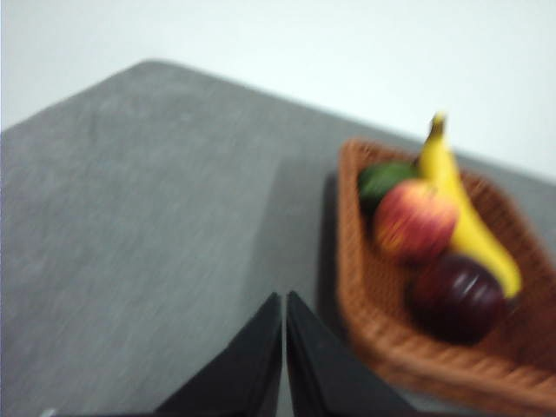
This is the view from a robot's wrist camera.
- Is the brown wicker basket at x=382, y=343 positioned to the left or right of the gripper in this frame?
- Right, judging by the image.
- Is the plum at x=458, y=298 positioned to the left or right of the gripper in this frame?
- Right, judging by the image.
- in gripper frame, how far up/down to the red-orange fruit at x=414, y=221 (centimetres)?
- The up/down offset of the red-orange fruit at x=414, y=221 from the tool axis, in the gripper's own frame, is 5.5 cm down.
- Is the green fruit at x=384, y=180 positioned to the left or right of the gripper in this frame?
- Right, judging by the image.
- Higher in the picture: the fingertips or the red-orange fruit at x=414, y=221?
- The red-orange fruit at x=414, y=221 is higher in the picture.
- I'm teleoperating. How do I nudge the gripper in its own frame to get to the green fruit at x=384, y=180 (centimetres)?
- The hand-frame displacement from the fingertips to the green fruit at x=384, y=180 is 10.0 cm to the right, 4.2 cm down and 28.1 cm forward.
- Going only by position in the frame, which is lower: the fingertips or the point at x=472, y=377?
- In the frame, the point at x=472, y=377 appears lower than the fingertips.
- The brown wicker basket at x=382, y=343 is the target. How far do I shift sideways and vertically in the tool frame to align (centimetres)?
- Shift 5.3 cm to the right and 7.5 cm down.
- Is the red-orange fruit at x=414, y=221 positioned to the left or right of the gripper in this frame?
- Right, judging by the image.
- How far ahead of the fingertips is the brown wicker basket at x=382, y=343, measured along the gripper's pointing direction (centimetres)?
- The brown wicker basket at x=382, y=343: 7.3 cm.
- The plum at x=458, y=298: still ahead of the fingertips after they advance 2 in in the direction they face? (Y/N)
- Y
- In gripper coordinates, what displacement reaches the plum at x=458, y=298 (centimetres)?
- The TCP reaches the plum at x=458, y=298 after a tool-frame translation of 11.6 cm to the right, 7.8 cm down and 12.3 cm forward.
